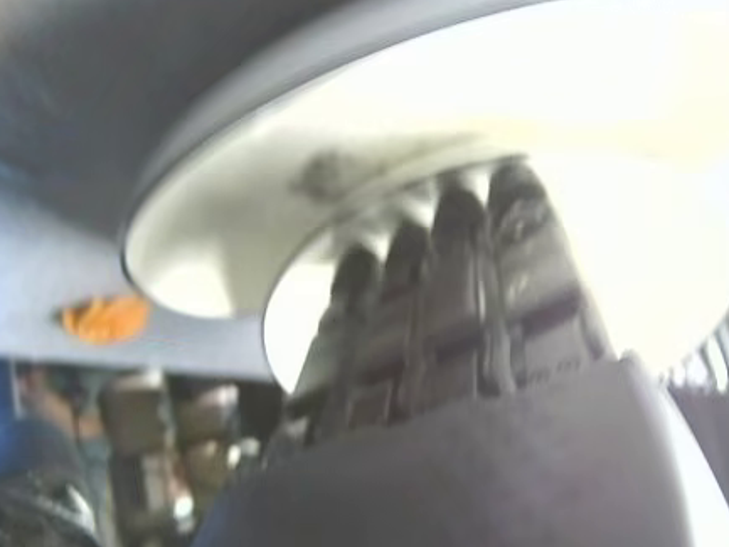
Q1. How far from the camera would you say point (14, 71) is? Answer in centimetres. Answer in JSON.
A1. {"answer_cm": 11.8}

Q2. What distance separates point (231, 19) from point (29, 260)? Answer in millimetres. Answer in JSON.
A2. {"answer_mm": 137}

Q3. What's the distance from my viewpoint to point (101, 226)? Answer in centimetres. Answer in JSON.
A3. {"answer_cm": 19.5}

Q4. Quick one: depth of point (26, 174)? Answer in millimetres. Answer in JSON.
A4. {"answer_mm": 153}

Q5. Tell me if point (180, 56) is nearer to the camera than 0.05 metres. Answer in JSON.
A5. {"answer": false}

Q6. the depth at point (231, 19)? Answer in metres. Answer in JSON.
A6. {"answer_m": 0.122}

